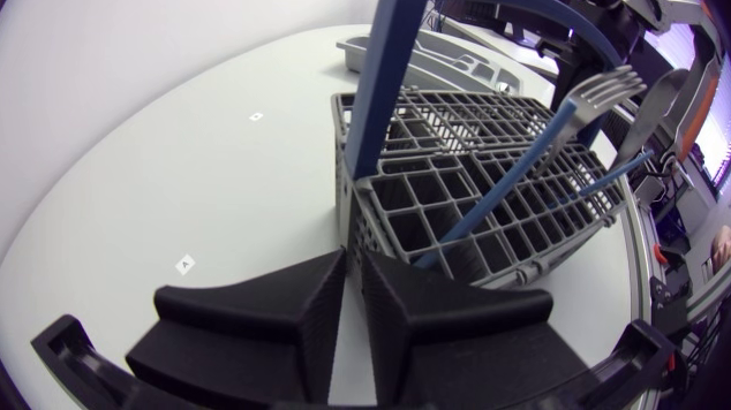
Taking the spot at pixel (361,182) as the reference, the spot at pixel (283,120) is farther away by 217 mm.
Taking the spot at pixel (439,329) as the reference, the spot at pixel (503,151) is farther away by 111 mm.
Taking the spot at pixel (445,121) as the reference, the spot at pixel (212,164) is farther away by 116 mm.
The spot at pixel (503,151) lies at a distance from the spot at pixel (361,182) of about 98 mm.
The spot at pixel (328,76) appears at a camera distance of 436 mm.
